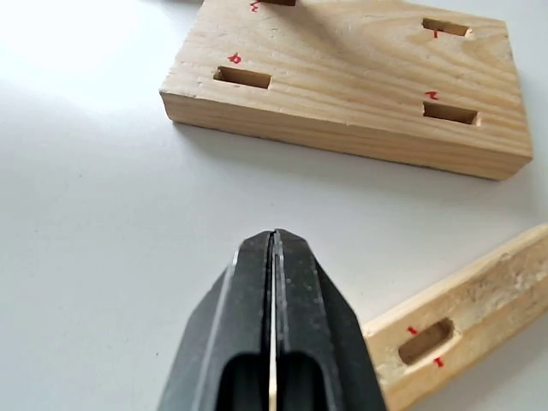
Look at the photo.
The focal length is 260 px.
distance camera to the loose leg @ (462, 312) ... 12.6 cm
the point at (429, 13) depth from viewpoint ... 18.5 cm
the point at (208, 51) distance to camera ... 16.9 cm
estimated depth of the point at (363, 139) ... 15.6 cm
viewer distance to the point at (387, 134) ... 15.1 cm
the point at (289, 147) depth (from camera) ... 16.9 cm
